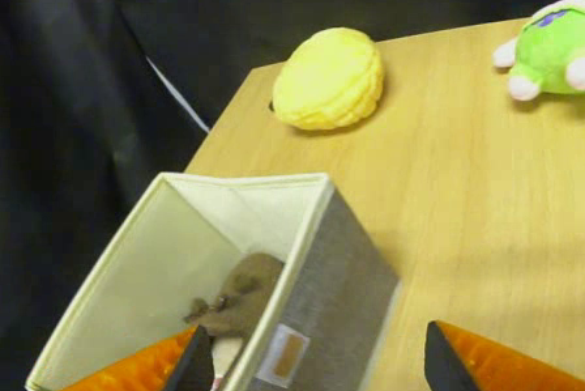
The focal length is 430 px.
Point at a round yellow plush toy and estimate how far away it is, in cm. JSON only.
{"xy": [329, 84], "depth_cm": 53.5}
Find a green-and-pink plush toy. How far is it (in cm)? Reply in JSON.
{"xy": [567, 51], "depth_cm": 36.7}
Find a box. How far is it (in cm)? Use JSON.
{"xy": [201, 221], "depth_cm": 40.3}
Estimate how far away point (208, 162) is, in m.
0.700
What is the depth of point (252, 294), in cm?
39.3
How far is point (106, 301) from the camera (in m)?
0.305
